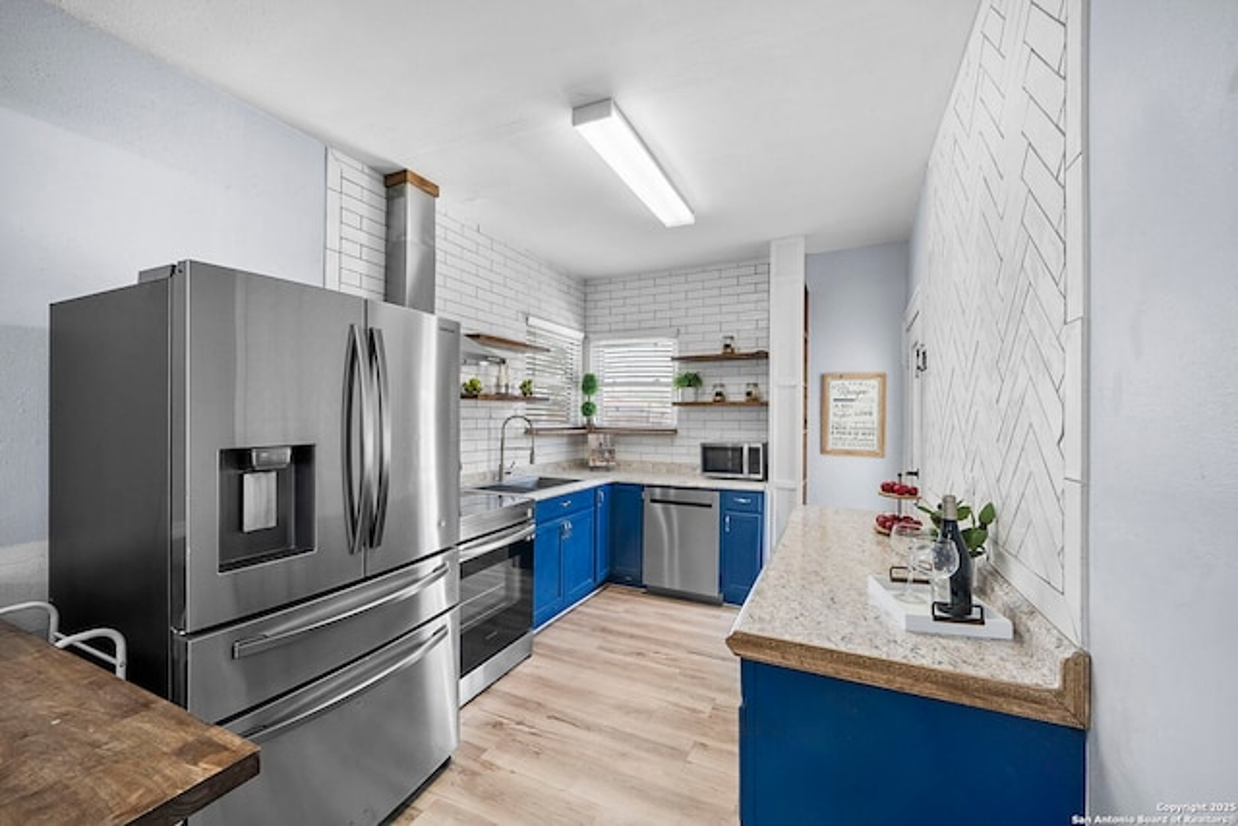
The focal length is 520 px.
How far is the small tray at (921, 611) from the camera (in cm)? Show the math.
Edge pixels: (868, 598), (1014, 631)
True size ~ 33.9 cm
Apparent size = sqrt((1014 - 868)**2 + (631 - 598)**2) = 150 px
Distance from the camera = focal length * true size / apparent size = 520 * 33.9 / 150 = 117.5 cm
